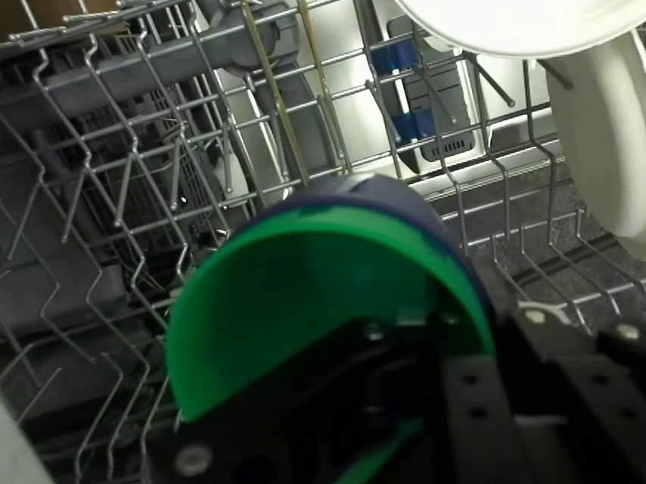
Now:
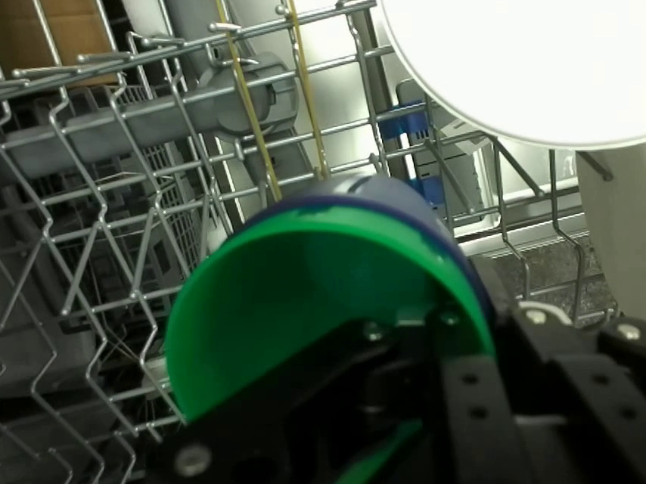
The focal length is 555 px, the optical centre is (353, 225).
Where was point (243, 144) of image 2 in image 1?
[254, 78]
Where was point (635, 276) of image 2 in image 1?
[593, 170]
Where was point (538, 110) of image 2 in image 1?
[503, 28]
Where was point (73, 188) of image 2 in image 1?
[106, 125]
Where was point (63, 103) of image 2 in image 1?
[94, 47]
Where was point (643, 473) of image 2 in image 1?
on the gripper
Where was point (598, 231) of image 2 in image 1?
[566, 140]
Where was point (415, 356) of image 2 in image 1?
on the gripper
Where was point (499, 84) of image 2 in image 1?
[471, 8]
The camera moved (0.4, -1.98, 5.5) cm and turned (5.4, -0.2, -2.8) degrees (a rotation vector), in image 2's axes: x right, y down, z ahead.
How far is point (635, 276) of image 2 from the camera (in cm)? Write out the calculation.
Same point in image 1: (593, 170)
Lens distortion: small
With the camera's turn undone = (593, 170) rotated by (-5.4, 0.2, 2.8) degrees = (595, 234)
Parallax in y = 234 − 276 = -42 px
Pixels from centre = 234 − 225 = 9 px
Depth = (focal length × move down − pixels from centre × move ahead) / parallax = (555 × (-1.98) − 9 × 5.5) / (-42) = (-1098.9 − 49.5) / (-42) = -1148.4 / (-42) = 27.3 cm
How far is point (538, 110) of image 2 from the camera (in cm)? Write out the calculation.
Same point in image 1: (503, 28)
Lens distortion: small
With the camera's turn undone = (503, 28) rotated by (-5.4, 0.2, 2.8) degrees = (509, 92)
Parallax in x = 509 − 538 = -29 px
Pixels from centre = 509 − 353 = 156 px
Depth = (focal length × move right − pixels from centre × move ahead) / parallax = (555 × 0.4 − 156 × 5.5) / (-29) = (222 − 858) / (-29) = -636 / (-29) = 21.9 cm
